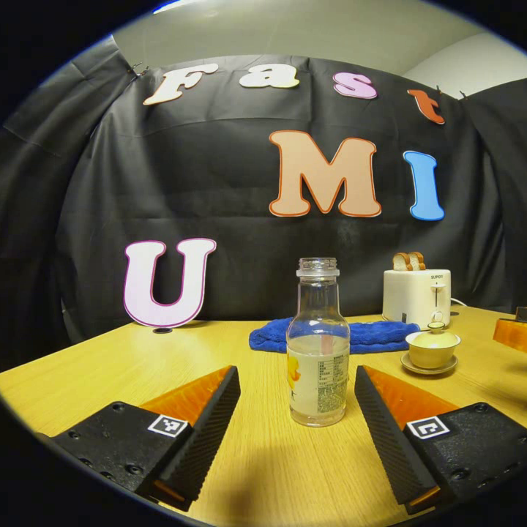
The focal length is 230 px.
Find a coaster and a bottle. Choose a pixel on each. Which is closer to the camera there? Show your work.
Coaster: at (406, 359), depth ≈ 31.2 cm
Bottle: at (318, 328), depth ≈ 18.5 cm
Comparison: 18.5 < 31.2
Closer: bottle
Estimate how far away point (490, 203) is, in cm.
71.2
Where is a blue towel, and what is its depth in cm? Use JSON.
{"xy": [377, 337], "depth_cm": 39.6}
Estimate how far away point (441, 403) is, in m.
0.084
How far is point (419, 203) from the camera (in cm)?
69.7
